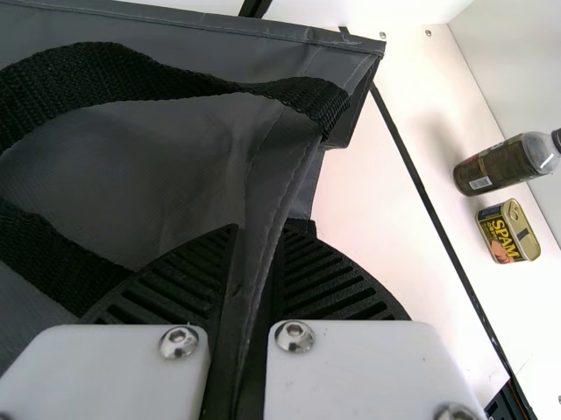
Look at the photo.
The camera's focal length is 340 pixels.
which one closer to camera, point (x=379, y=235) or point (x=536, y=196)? point (x=379, y=235)
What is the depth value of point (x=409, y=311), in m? 0.456
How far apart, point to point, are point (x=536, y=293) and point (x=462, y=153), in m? 0.278
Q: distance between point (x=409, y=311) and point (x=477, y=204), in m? 0.257
